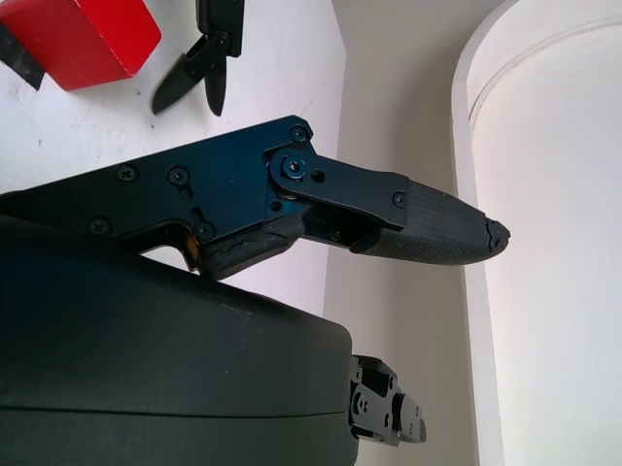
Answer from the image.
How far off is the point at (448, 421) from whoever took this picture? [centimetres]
70.5 centimetres.
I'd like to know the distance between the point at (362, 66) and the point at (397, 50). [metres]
0.112 metres.
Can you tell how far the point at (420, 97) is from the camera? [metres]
1.000 metres.
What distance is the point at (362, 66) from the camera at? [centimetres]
99.3 centimetres.
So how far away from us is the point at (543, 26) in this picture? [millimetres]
999 millimetres.
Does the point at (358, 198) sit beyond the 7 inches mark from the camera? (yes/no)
No.
